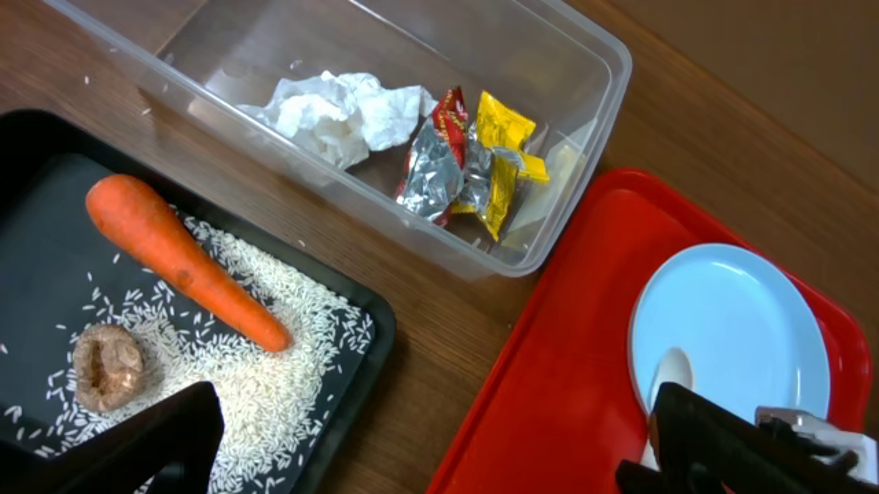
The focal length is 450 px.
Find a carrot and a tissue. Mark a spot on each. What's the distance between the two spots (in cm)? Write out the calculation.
Carrot: at (186, 261), depth ~ 27.2 cm
Tissue: at (337, 111), depth ~ 28.7 cm
Gap across the image ~ 13.1 cm
Depth gap = 28.7 - 27.2 = 1.5 cm
Distance = sqrt(gap across the image**2 + depth gap**2) = sqrt(13.1**2 + 1.5**2) = 13.2 cm
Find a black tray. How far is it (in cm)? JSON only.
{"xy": [366, 323], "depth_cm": 31.4}
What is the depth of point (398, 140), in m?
0.305
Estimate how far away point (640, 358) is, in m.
0.351
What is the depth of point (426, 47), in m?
0.374
